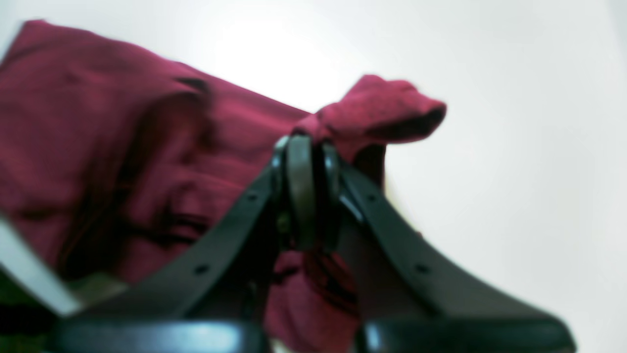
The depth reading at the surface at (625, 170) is 19.1cm.
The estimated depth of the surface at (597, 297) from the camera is 17.1cm.
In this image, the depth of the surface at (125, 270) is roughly 17.2cm.
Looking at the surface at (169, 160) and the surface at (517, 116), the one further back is the surface at (517, 116).
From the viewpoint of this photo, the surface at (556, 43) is 21.9cm away.
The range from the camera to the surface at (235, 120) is 20.8cm.
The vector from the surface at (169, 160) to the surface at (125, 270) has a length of 7.7cm.
